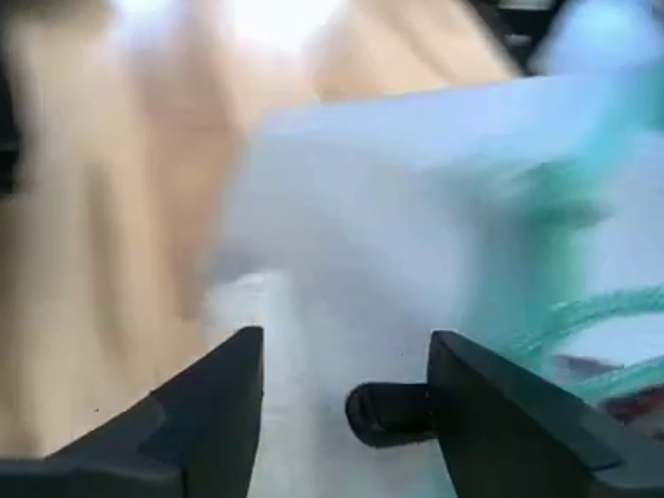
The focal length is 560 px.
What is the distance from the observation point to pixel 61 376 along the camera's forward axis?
189mm

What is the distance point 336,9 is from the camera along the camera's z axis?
0.383m

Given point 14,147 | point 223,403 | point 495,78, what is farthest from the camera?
point 495,78

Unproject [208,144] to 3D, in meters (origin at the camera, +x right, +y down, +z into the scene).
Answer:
(-0.062, -0.052, 0.278)

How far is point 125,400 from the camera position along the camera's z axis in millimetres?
190

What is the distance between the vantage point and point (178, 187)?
10.07 inches

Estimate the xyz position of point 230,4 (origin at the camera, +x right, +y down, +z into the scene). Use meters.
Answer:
(-0.065, -0.157, 0.357)

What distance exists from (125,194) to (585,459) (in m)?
0.226

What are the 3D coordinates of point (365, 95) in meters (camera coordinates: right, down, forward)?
(0.019, -0.090, 0.334)

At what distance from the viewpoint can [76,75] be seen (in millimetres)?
285

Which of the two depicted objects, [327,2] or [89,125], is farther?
[327,2]

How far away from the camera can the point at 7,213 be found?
223 millimetres

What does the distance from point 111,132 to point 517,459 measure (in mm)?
249

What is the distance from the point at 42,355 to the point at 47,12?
0.708 ft

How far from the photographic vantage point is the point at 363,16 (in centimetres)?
38.6

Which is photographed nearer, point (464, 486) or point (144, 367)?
point (464, 486)

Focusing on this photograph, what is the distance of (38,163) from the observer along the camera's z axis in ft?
0.800

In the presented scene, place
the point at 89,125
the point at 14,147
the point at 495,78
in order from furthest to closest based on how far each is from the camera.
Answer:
the point at 495,78 > the point at 89,125 > the point at 14,147

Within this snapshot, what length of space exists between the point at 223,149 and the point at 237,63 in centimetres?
7.4

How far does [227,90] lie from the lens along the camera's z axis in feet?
1.006

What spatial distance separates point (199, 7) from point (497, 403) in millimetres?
337

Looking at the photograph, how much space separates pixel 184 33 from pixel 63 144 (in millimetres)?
114

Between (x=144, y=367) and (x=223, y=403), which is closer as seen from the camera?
(x=223, y=403)
